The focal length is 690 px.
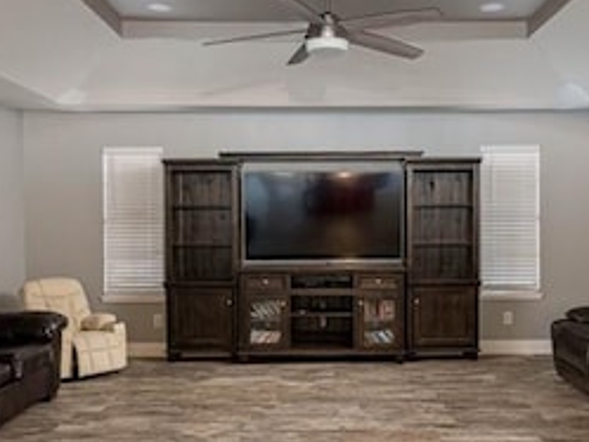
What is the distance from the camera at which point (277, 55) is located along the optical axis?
6894mm

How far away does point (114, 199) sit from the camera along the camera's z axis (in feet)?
25.5

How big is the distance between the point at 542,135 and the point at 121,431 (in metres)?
5.39

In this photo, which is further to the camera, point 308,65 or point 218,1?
point 308,65

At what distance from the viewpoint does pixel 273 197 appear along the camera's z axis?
24.2 feet

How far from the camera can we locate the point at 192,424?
5053 mm

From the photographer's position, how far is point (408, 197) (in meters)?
7.24

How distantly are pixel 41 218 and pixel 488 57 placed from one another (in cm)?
504

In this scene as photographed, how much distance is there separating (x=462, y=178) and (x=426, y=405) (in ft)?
9.15

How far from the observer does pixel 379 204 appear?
289 inches

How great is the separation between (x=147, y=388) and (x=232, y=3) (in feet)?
11.2

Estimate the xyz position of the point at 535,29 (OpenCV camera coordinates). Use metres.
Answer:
(2.22, -1.75, 6.28)

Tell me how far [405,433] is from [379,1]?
3428 millimetres

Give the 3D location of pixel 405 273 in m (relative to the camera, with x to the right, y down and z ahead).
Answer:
(1.17, 0.55, 7.15)

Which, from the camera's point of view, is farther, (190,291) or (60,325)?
(190,291)

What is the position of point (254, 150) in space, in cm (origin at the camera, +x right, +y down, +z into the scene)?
(-43, -77, 764)

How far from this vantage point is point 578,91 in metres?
6.91

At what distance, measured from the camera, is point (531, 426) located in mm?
4816

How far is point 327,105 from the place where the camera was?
23.9ft

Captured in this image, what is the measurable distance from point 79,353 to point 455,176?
4.17 metres

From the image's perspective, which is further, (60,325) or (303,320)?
(303,320)
